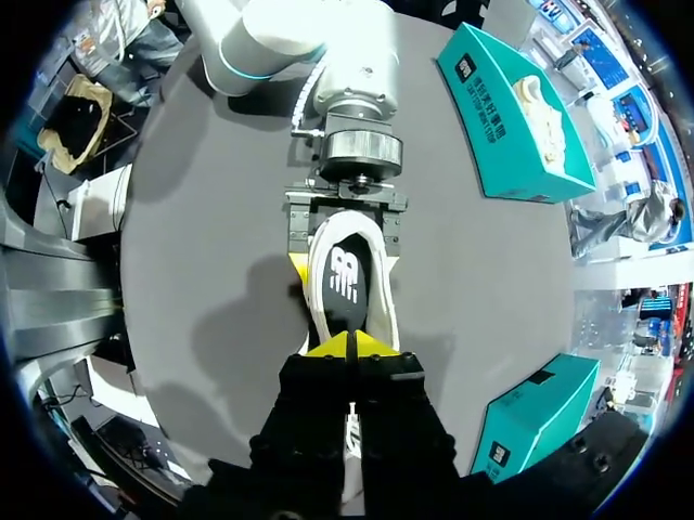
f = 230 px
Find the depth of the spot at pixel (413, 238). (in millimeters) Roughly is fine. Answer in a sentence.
The spot at pixel (413, 238) sits about 316 mm away.

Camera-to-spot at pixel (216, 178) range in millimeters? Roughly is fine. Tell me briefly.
271 mm or so.

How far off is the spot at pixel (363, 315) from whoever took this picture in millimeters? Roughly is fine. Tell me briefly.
About 251 mm.

